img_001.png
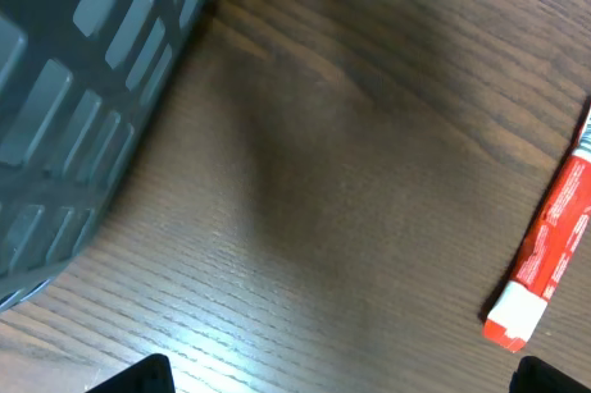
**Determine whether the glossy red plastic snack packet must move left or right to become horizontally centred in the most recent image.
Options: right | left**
left

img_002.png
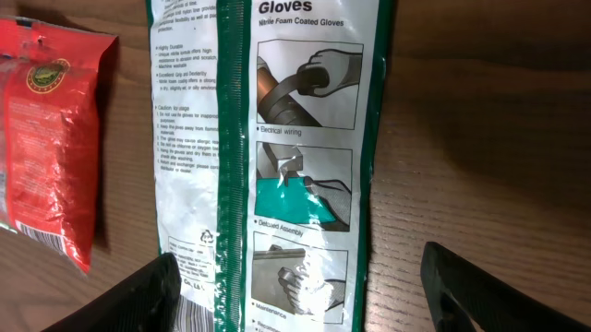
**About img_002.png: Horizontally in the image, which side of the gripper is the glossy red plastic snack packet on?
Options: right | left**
left

